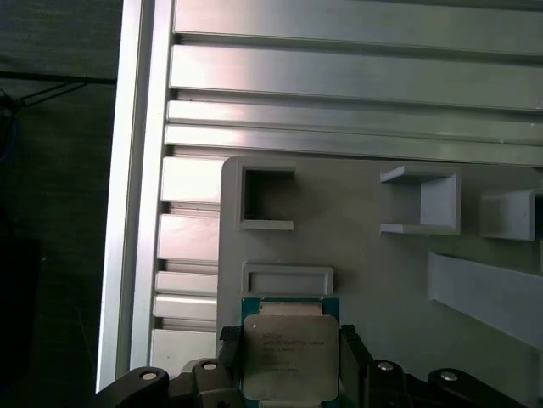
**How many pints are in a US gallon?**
There are 8 pints in a US gallon.

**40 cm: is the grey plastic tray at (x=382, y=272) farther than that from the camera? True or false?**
False.

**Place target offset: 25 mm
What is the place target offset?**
25 mm

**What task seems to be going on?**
Handling a computer processor

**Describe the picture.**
A wrist camera looks down at a black gripper by a square metal-topped processor, over a grey fixture with raised holders on a slatted metal surface.

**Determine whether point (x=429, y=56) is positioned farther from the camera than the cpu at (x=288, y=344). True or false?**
True.

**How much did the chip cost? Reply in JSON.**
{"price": null, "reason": "can't tell from the photo"}

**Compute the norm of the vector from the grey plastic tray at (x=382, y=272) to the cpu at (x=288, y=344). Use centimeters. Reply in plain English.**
From the grey plastic tray at (x=382, y=272) to the cpu at (x=288, y=344) it is 10.4 cm.

